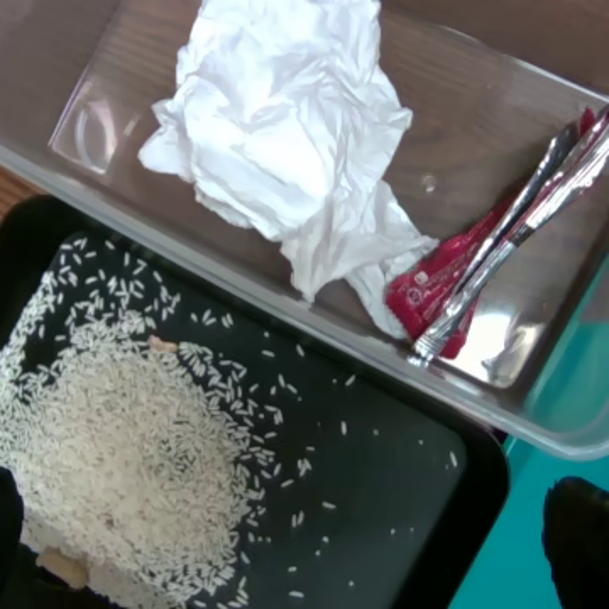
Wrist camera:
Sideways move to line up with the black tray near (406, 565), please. Right 2.4 inches
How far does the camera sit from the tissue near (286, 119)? Approx. 10.5 inches
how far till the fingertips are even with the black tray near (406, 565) Approx. 4.7 inches
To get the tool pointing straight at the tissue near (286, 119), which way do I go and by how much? Right 0.0 inches, up 1.4 inches
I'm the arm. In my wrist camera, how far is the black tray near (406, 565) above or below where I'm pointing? Down 6.6 inches
